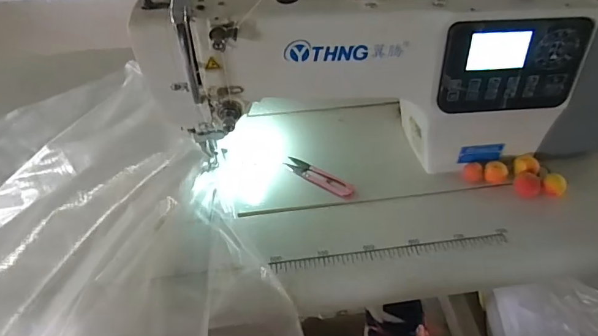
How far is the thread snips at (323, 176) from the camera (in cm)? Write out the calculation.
Edges: (286, 162), (353, 195)
Real size ≈ 9.6 cm
Size in pixels = √((353 − 286)² + (195 − 162)²) = 75 px
Focal length ≈ 430 px
Depth = focal length × real size ÷ size in pixels = 430 × 9.6 ÷ 75 = 55.0 cm
